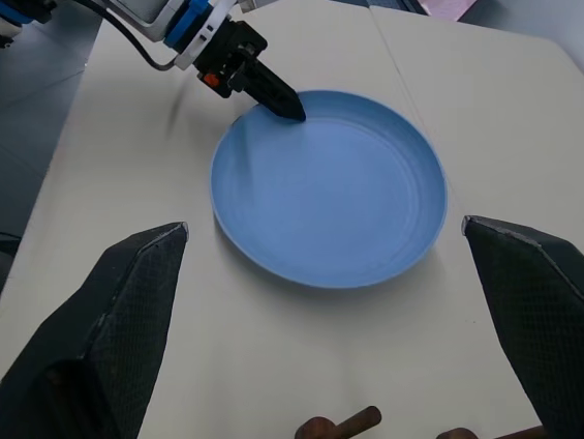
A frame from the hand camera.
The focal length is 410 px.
Tell me the width of the blue plate in the real world. Answer: approximately 19.9 cm
